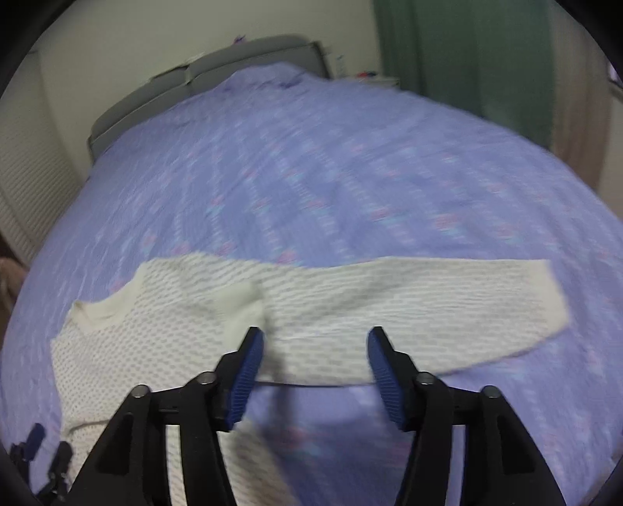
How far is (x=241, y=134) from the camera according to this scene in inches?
16.94

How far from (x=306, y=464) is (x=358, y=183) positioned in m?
0.27

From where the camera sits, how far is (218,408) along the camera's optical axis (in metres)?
0.06

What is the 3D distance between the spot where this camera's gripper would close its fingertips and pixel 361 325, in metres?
0.04

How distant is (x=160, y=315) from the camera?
0.582 feet

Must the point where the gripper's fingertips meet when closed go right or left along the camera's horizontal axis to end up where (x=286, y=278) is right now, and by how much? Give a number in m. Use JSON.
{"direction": "left", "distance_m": 0.023}

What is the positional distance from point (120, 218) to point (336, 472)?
48.0cm

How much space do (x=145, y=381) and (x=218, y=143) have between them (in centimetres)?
45.9

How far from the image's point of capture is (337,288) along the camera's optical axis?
0.560ft

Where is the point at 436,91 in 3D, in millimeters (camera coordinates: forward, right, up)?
(1158, 836, 1202)

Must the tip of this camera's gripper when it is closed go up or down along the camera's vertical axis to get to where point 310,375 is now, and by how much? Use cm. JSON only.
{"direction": "down", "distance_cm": 3.0}

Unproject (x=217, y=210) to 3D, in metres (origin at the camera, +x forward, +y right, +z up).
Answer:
(0.266, -0.116, 0.068)

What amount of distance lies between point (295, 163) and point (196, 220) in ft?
0.50

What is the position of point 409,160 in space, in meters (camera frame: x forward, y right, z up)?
(0.275, 0.125, 0.140)

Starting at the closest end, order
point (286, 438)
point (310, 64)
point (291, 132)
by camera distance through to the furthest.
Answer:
point (286, 438), point (291, 132), point (310, 64)

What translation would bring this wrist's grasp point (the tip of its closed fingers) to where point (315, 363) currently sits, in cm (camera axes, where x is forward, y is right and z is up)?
(1.1, 0.0, -2.3)

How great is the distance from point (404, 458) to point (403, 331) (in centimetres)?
8.6

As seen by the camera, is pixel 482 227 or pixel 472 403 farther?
pixel 482 227

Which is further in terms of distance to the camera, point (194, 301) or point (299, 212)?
point (299, 212)

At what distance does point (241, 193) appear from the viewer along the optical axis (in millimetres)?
281

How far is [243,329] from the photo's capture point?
158mm

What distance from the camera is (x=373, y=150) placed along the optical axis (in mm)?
301

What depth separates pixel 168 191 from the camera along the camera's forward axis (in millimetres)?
334

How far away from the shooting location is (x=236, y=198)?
276mm

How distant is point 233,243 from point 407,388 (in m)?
0.20

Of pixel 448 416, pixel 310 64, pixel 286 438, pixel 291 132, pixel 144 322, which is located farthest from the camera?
pixel 310 64

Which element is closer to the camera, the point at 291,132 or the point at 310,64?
the point at 291,132
